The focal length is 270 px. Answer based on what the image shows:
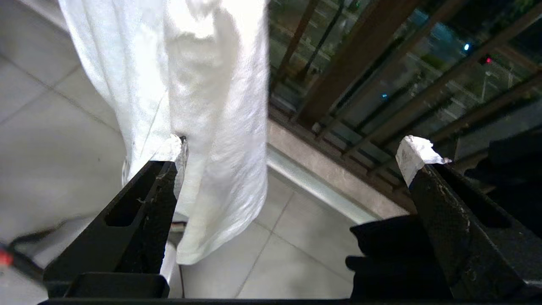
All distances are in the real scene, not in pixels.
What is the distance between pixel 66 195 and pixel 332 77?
1.051 meters

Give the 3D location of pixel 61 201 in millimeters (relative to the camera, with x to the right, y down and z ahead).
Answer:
(-784, 178, 1016)

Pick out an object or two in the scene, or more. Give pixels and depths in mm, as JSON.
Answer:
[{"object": "dark balcony railing", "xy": [338, 76], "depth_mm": 823}]

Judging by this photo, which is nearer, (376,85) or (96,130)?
(376,85)

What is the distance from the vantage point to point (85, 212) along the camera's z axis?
1.015 metres

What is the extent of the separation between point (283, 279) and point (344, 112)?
651mm

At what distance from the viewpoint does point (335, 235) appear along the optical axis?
111.8 cm

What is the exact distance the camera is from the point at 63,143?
3.578 feet

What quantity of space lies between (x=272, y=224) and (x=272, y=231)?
0.092 feet

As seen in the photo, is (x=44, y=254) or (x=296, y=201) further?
(x=296, y=201)

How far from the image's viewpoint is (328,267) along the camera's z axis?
3.519ft

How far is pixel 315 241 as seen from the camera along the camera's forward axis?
109.8 centimetres

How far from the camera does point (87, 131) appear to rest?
112.6 centimetres

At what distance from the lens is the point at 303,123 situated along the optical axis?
105.6cm

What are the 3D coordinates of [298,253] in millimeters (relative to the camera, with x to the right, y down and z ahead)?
(105, 391, 1068)

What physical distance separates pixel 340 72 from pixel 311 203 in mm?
566

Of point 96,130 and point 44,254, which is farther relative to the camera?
point 96,130

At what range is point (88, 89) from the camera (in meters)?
1.188
